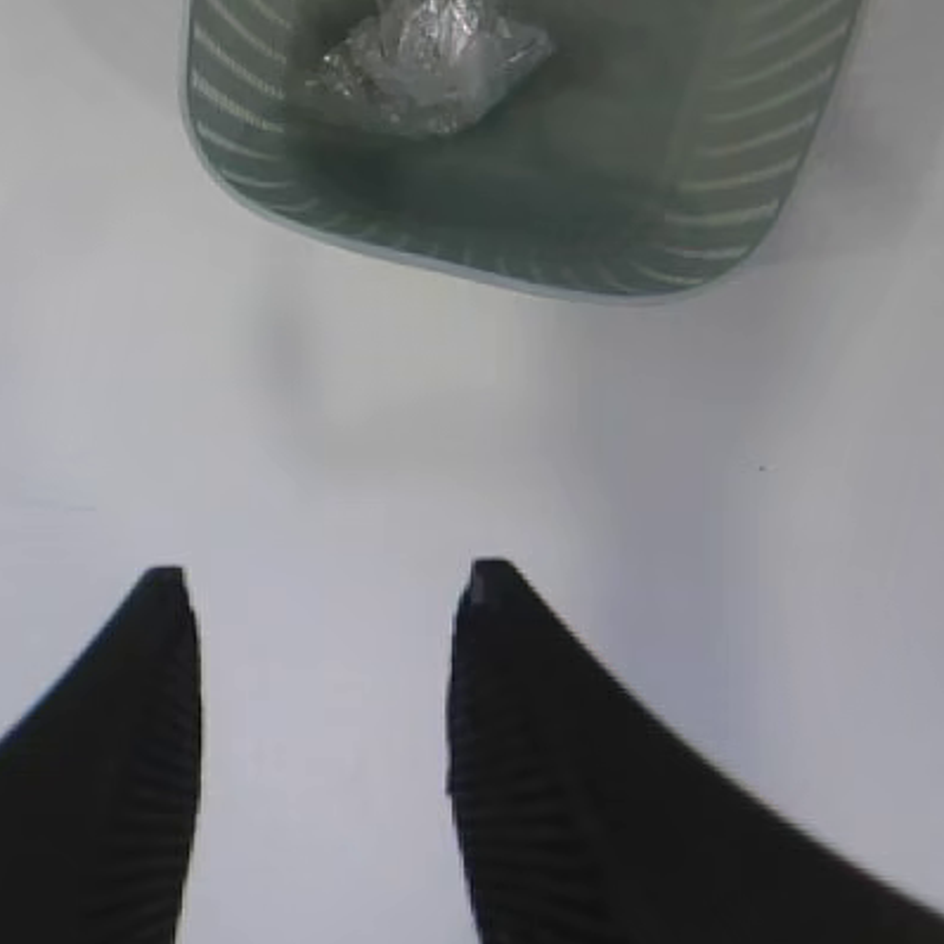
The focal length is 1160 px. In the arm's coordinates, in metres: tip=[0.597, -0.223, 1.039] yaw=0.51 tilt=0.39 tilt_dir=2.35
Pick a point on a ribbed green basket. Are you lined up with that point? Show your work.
Ribbed green basket: pixel (280, 140)
Spot straight below the gripper: (388, 390)
Error right in the image ≈ -0.033 m
Error up in the image ≈ 0.077 m
Image right, in the arm's axes = (cos(yaw), sin(yaw)) = (cos(0.51), sin(0.51)) = (0.873, 0.488)
Image up, in the arm's axes = (-sin(yaw), cos(yaw)) = (-0.488, 0.873)
Move = error right * image right + error up * image up = -0.033 * (0.873, 0.488) + 0.077 * (-0.488, 0.873) = (-0.066, 0.051) m
Target = tip + move = (0.597, -0.223) + (-0.066, 0.051) = (0.531, -0.172) m
Distance to move = sqrt((-0.066)^2 + 0.051^2) = 0.083 m
Lined up (within 0.02 m)? 0.083 >= 0.02, so no
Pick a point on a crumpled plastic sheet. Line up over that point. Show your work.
Crumpled plastic sheet: pixel (431, 29)
Spot straight below the gripper: (388, 390)
Error right in the image ≈ 0.014 m
Error up in the image ≈ 0.105 m
Image right, in the arm's axes = (cos(yaw), sin(yaw)) = (cos(0.51), sin(0.51)) = (0.873, 0.488)
Image up, in the arm's axes = (-sin(yaw), cos(yaw)) = (-0.488, 0.873)
Move = error right * image right + error up * image up = 0.014 * (0.873, 0.488) + 0.105 * (-0.488, 0.873) = (-0.039, 0.098) m
Target = tip + move = (0.597, -0.223) + (-0.039, 0.098) = (0.558, -0.125) m
Distance to move = sqrt((-0.039)^2 + 0.098^2) = 0.105 m
Lined up to begin with (within 0.02 m)? 0.105 >= 0.02, so no
